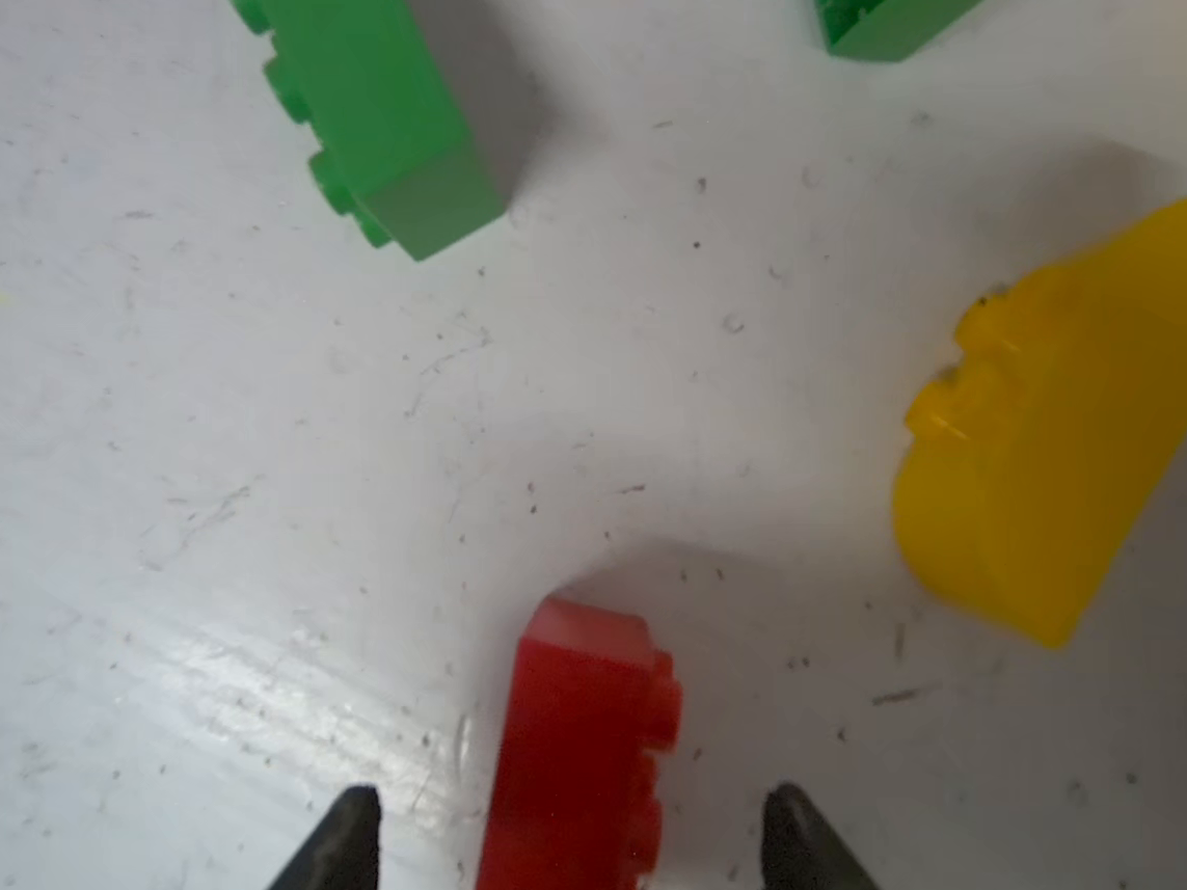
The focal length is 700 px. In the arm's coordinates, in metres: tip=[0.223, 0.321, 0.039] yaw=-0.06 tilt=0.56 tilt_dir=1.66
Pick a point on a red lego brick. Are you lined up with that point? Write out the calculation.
Red lego brick: at (594, 694)
Where the gripper would land: (576, 823)
Error right in the picture ≈ 0.003 m
Error up in the picture ≈ 0.017 m
Picture right, in the arm's axes = (cos(yaw), sin(yaw)) = (cos(-0.06), sin(-0.06)) = (0.998, -0.060)
Picture up, in the arm's axes = (-sin(yaw), cos(yaw)) = (0.060, 0.998)
Move = error right × picture right + error up × picture up = 0.003 × (0.998, -0.060) + 0.017 × (0.060, 0.998) = (0.004, 0.017) m
Goal = tip + move = (0.223, 0.321) + (0.004, 0.017) = (0.227, 0.338) m
Distance to move = √(0.004² + 0.017²) = 0.017 m
Lined up (within 0.02 m)? 0.017 < 0.02, so yes
